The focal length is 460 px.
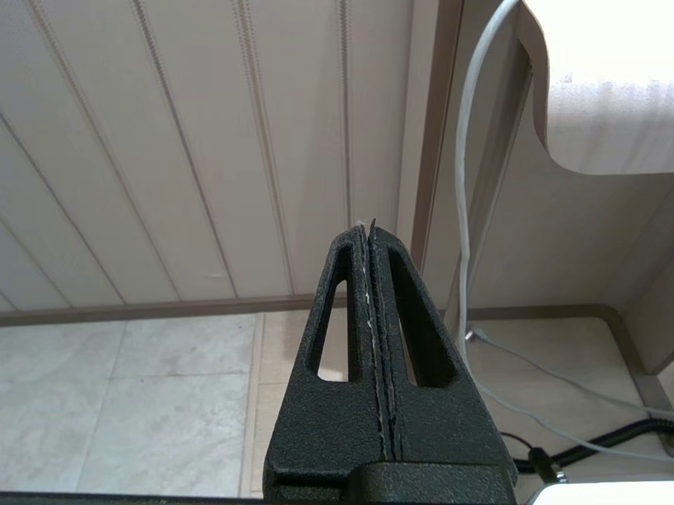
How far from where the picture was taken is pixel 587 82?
0.240 metres

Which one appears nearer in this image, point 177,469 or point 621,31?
point 621,31

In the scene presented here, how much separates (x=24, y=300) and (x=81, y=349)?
0.176 meters

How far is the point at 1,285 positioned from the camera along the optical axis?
1.020m

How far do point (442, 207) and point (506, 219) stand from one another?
5.24 inches

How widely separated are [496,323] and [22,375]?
1.074 metres

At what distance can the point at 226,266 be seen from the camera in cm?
100.1

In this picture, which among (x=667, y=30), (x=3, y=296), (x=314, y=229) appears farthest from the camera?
(x=3, y=296)

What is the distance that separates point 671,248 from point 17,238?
1261 millimetres

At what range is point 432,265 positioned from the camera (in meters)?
0.929

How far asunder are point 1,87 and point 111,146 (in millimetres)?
163

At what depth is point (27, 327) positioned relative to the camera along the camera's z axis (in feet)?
3.642

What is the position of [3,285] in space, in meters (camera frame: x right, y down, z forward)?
(-0.738, 0.074, 1.020)

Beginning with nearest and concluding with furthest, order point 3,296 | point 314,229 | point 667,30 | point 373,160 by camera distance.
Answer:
point 667,30, point 373,160, point 314,229, point 3,296

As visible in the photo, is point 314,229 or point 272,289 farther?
point 272,289

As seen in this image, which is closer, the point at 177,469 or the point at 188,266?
the point at 177,469

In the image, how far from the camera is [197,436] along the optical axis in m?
0.906

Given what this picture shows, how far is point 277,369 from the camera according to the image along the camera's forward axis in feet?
3.280

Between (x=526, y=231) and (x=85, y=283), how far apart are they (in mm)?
932

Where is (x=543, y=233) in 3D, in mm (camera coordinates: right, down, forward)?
(391, -35, 883)

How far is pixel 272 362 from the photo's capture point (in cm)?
101.3

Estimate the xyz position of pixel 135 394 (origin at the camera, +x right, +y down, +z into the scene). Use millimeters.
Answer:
(-424, 301, 975)

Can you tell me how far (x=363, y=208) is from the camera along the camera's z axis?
89.1cm
